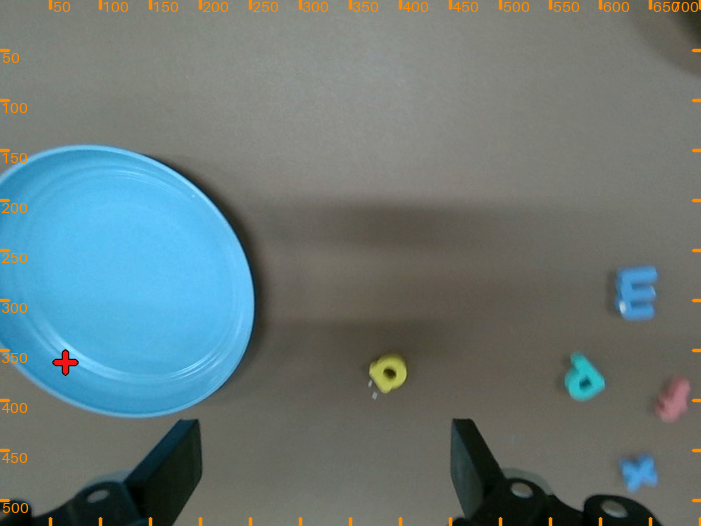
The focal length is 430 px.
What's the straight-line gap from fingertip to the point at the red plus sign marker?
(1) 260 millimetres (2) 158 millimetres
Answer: 1
